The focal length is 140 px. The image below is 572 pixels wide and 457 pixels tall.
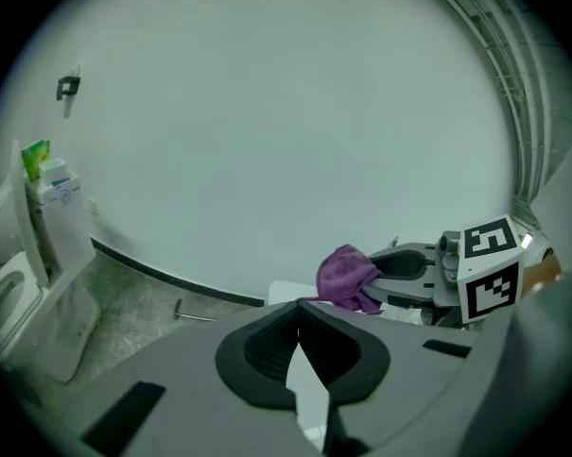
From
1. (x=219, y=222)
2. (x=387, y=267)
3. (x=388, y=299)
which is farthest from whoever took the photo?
(x=219, y=222)

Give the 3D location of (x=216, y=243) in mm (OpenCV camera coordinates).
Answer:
(-330, 69, 646)

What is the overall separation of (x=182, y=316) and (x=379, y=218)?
1.185 metres

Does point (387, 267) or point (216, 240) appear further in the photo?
point (216, 240)

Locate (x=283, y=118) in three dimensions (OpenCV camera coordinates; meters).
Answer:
(-0.013, -0.383, 0.426)

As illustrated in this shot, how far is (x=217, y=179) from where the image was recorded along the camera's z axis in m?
0.512

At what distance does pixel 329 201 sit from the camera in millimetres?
589

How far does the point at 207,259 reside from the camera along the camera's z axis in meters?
0.686

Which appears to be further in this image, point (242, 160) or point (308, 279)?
point (308, 279)

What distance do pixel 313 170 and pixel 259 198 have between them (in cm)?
23.9

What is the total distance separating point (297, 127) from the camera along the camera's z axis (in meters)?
0.444

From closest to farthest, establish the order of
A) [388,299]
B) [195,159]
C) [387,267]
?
[388,299]
[387,267]
[195,159]

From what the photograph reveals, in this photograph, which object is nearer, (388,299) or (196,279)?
(388,299)

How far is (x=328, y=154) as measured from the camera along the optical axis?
1.622 feet

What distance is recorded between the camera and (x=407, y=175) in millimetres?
538

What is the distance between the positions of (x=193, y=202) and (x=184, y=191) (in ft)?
0.194

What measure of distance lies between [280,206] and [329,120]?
1.253ft

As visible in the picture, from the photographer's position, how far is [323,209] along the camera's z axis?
604mm

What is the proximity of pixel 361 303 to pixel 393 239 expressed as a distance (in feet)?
2.516

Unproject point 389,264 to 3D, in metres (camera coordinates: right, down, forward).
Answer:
(0.153, 0.054, 0.181)

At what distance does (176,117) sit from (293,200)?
568mm

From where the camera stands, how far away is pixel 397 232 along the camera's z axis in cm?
69.6

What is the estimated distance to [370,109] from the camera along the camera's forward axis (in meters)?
0.406
